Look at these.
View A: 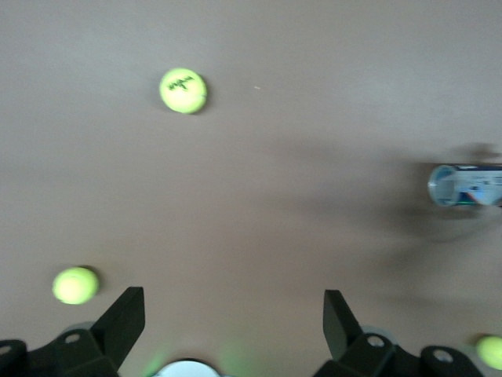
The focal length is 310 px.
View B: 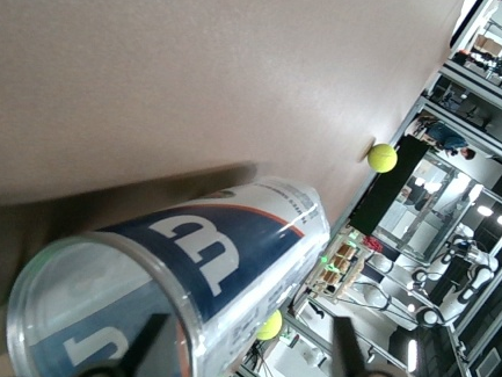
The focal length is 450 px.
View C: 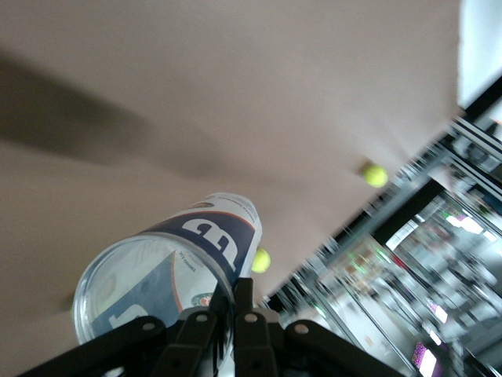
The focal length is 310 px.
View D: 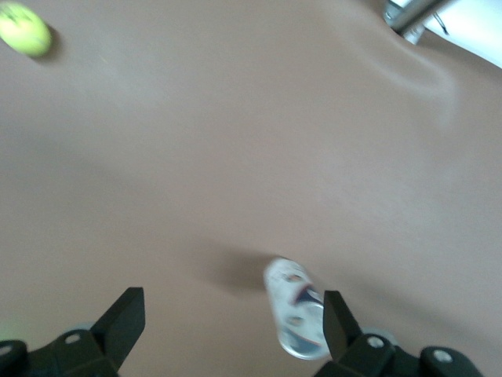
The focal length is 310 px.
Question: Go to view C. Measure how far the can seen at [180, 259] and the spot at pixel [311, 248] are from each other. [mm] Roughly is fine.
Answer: About 1167 mm.

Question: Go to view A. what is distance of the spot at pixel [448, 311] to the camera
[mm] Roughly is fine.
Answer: About 684 mm.

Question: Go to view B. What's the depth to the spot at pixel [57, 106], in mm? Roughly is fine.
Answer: About 123 mm.

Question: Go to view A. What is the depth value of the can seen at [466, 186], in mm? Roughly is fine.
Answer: About 529 mm.

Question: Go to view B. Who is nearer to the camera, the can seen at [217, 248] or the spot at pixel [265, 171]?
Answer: The can seen at [217, 248].

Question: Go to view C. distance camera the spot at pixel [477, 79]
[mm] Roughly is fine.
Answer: About 982 mm.

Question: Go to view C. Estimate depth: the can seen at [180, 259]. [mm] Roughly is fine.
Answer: About 210 mm.

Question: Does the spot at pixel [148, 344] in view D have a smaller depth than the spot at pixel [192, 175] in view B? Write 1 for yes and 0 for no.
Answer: 0

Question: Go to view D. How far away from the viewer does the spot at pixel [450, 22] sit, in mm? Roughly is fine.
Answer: About 540 mm.

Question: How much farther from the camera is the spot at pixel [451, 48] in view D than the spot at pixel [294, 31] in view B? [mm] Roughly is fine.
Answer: 343 mm.

